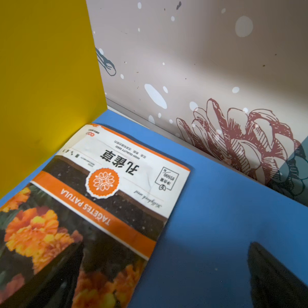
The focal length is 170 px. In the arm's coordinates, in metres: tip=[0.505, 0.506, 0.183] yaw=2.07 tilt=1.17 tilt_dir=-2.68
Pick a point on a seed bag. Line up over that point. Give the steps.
Seed bag: pixel (101, 202)
Where the gripper would land: (160, 258)
Offset right in the image: about -0.043 m
Offset up in the image: about 0.030 m
Image right, in the arm's axes = (cos(yaw), sin(yaw)) = (cos(2.07), sin(2.07)) = (-0.479, 0.878)
Image up, in the arm's axes = (-sin(yaw), cos(yaw)) = (-0.878, -0.479)
Move = offset right * image right + offset up * image up = -0.043 * (-0.479, 0.878) + 0.030 * (-0.878, -0.479) = (-0.006, -0.052) m
Target = tip + move = (0.505, 0.506) + (-0.006, -0.052) = (0.499, 0.454) m
Length of the move = sqrt((-0.006)^2 + (-0.052)^2) = 0.052 m
Lined up to begin with (within 0.02 m)? 0.052 >= 0.02, so no
